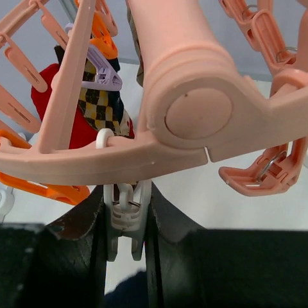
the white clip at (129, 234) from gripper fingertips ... 43mm
